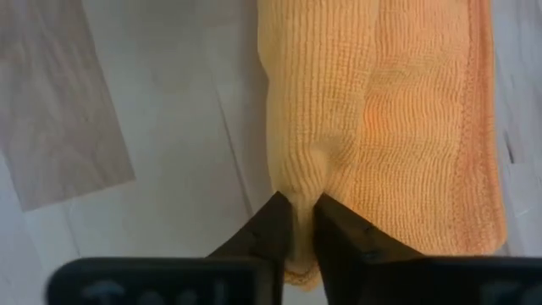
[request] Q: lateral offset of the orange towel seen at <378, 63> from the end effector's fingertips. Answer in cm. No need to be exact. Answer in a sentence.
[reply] In the left-right direction, the orange towel seen at <378, 63> is displaced from the claw by 4 centimeters right.
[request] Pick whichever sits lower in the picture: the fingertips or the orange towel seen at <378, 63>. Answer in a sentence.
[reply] The fingertips are lower in the picture.
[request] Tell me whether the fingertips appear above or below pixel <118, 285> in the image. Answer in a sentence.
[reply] In the image, the fingertips are above pixel <118, 285>.
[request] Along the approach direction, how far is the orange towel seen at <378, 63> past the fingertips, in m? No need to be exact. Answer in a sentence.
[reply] In the gripper's forward direction, the gap from the tips to the orange towel seen at <378, 63> measures 0.03 meters.
